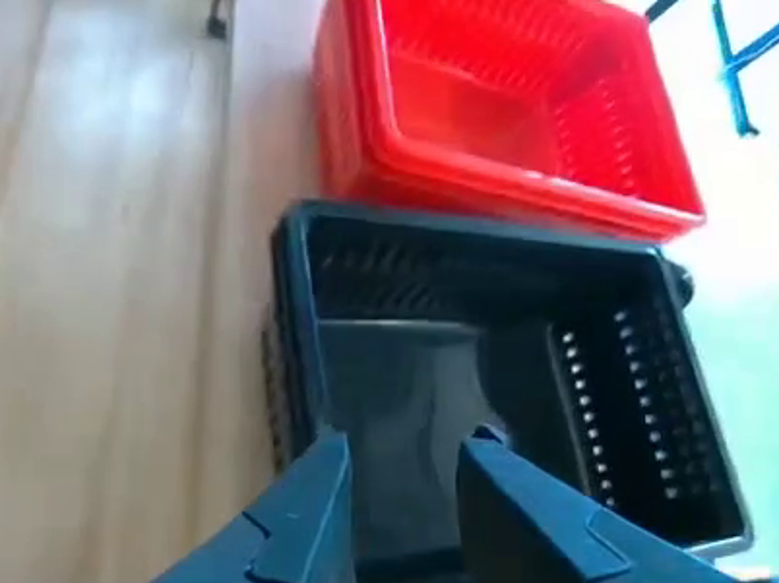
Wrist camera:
How far must the fingertips go to be at the black basket at (x=462, y=322)?
[1] 225 millimetres
[2] 401 millimetres
Answer:
[1] 225 millimetres
left/right + up/down from the gripper axis to the red basket at (x=497, y=115)
[1] left: 82 millimetres, up: 55 millimetres
[2] left: 82 millimetres, down: 55 millimetres
[3] right: 82 millimetres, up: 55 millimetres
[4] right: 82 millimetres, down: 55 millimetres
Answer:
[3] right: 82 millimetres, up: 55 millimetres
please estimate depth for the red basket at (x=497, y=115)
[1] 240 millimetres
[2] 397 millimetres
[3] 658 millimetres
Answer:
[2] 397 millimetres
